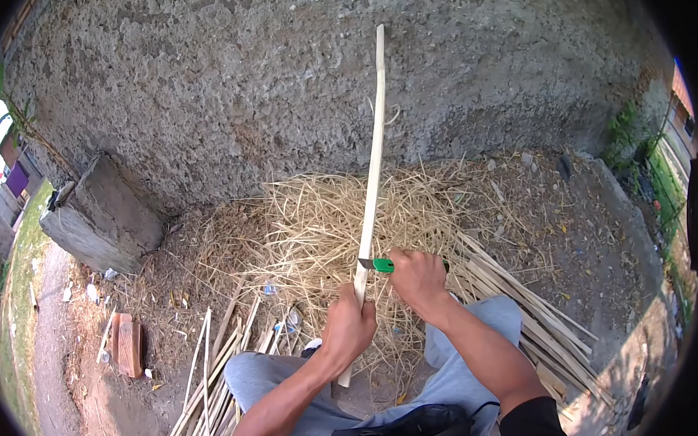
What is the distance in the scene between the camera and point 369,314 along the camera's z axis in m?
0.337

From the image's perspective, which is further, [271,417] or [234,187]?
[234,187]

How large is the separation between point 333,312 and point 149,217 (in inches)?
44.98

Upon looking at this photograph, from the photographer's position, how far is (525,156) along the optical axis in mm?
1090

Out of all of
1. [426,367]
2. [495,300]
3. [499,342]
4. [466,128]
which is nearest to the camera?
[499,342]

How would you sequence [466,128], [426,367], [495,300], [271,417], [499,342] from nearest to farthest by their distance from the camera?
[271,417] → [499,342] → [495,300] → [426,367] → [466,128]

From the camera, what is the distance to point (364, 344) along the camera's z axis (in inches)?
12.15

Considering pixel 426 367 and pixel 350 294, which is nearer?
pixel 350 294

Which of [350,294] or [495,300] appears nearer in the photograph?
[350,294]

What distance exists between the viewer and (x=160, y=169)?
2.666 feet

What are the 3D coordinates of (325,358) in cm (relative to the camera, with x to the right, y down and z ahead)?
(-2.9, 19.3, 29.7)

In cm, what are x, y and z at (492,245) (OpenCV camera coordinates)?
(61.9, 11.8, 91.7)

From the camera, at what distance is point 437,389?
1.198 feet

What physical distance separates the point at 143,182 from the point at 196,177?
28.2cm

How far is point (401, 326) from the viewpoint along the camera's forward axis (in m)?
0.763

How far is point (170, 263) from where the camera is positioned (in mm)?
909

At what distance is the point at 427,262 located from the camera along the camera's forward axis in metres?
0.356

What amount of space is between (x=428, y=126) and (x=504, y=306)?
31.25 inches

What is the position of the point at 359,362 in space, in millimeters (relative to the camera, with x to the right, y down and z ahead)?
(44, 491, 730)

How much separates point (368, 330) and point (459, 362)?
0.220m

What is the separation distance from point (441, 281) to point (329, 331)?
188 millimetres

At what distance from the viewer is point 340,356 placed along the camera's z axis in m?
0.295

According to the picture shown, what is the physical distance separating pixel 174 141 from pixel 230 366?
0.827 m
